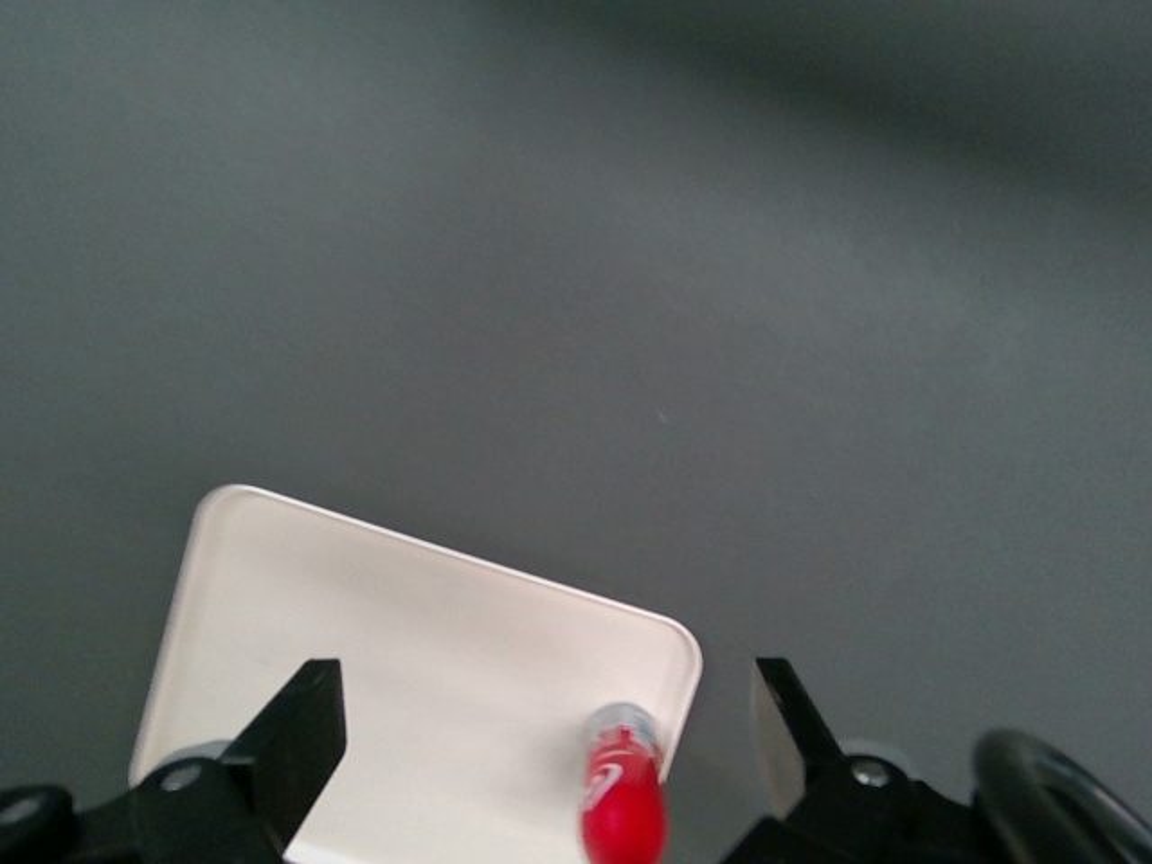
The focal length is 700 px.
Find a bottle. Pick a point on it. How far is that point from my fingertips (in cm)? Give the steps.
Where the fingertips would meet: at (540, 671), depth: about 15.5 cm
Bottle: at (621, 810), depth: about 39.0 cm
Forward = object depth - fingertip depth = 39.0 - 15.5 = 23.5 cm
Right of the fingertips: about 3.1 cm
Down from the fingertips: about 16.1 cm
Distance = sqrt(forward^2 + right^2 + down^2) = sqrt(23.5^2 + 3.1^2 + 16.1^2) = 28.7 cm
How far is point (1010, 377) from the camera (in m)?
0.479
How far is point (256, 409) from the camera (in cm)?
49.7
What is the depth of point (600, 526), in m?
0.496
